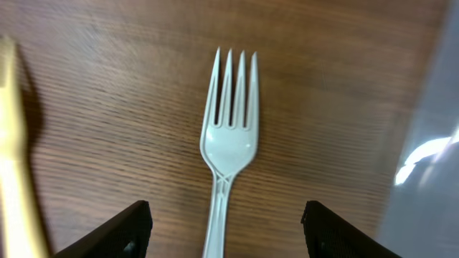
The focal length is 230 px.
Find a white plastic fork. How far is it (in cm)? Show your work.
Location: (228, 138)
Edge pixels: (200, 152), (254, 156)
Size in the image = √((254 − 200)² + (156 − 152)²) = 54 px
Real size ≈ 2.8 cm
Distance = focal length × real size ÷ size in the image = 230 × 2.8 ÷ 54 = 11.9 cm
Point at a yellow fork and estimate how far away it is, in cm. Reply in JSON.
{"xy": [24, 240], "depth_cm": 12.1}
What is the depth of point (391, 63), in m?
0.13
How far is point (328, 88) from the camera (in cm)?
12.6
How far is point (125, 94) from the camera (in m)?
0.12
